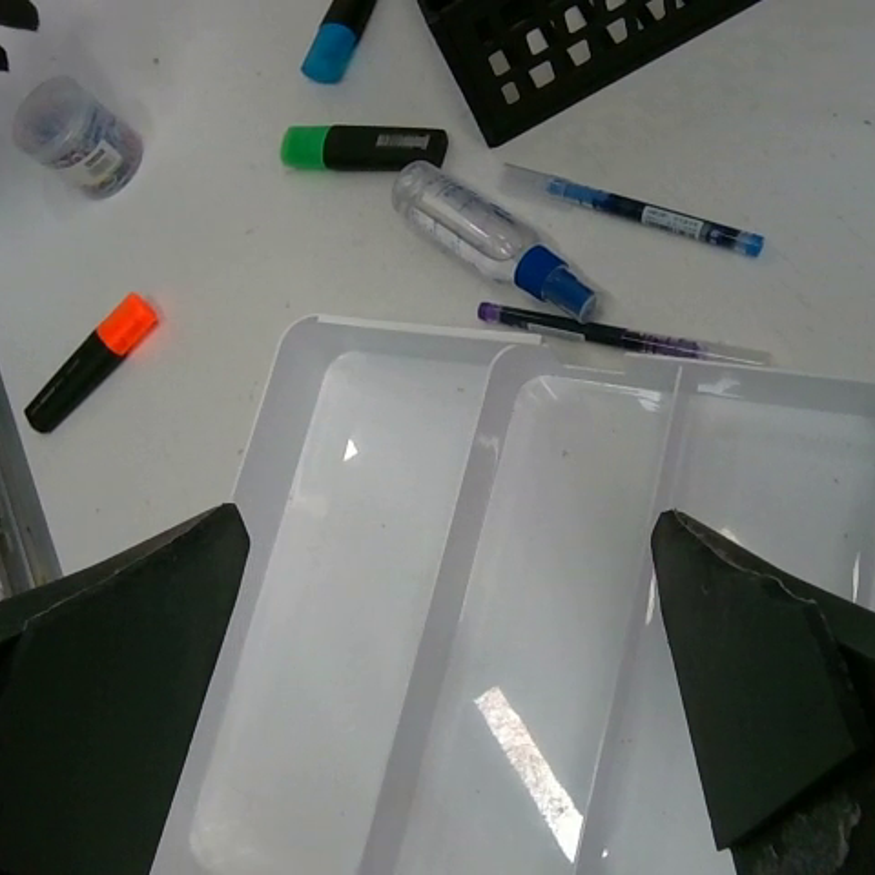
1. Measure how far the white compartmented tray at pixel (443,693) and the purple pen at pixel (637,345) are from each other.
around 0.181 meters
2. Judging by the image, how wide do you think the small blue-capped bottle at pixel (438,208) is?
around 0.031 meters
